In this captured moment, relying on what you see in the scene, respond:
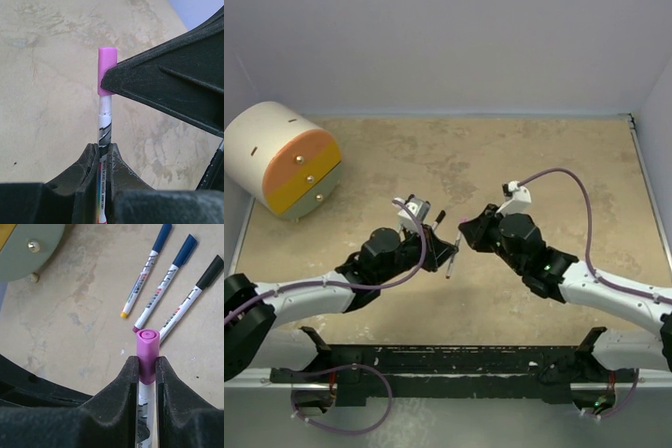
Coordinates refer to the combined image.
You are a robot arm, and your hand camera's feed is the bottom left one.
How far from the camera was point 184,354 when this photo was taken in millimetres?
301

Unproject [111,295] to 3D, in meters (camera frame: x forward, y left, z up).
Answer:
(0.407, 0.000, 0.061)

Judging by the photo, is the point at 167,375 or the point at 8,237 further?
the point at 8,237

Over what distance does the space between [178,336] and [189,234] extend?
0.437 feet

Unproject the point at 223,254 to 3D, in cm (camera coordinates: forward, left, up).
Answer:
(28.8, -12.8, 9.4)

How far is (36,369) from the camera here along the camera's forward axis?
20.00 inches

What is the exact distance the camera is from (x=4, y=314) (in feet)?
2.111

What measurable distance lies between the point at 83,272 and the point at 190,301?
0.227m

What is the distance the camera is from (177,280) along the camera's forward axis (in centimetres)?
32.7

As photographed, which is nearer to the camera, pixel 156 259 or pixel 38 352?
pixel 156 259

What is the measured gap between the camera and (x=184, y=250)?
12.45 inches

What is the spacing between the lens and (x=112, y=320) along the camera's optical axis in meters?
0.394

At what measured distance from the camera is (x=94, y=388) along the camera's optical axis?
15.54 inches

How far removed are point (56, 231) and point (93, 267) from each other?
4.01 inches

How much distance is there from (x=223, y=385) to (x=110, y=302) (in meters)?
0.210

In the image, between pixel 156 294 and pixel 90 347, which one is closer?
pixel 156 294

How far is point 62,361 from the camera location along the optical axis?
460mm
